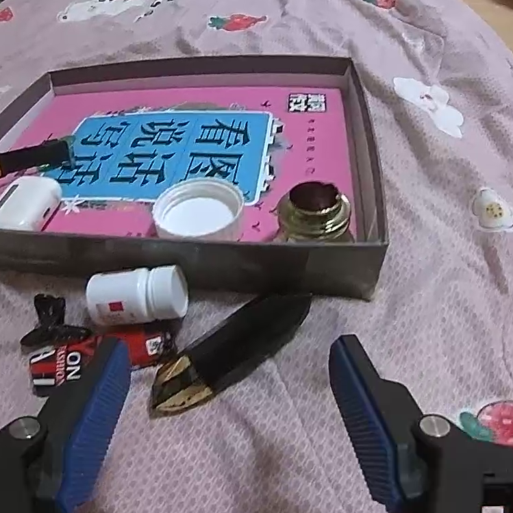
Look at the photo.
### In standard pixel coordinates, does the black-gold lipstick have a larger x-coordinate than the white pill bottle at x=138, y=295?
yes

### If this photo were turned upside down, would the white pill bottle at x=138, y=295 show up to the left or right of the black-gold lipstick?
right

